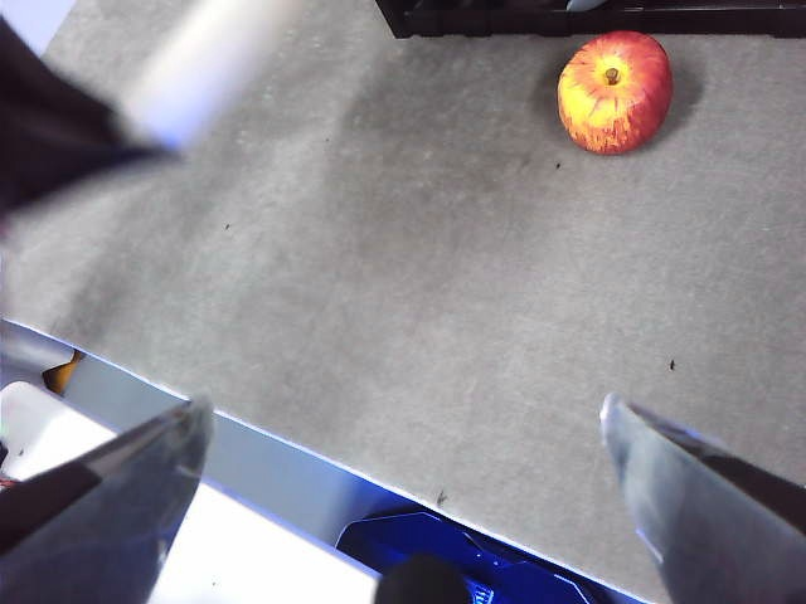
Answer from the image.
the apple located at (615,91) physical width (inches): 2.7
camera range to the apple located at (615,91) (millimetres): 347
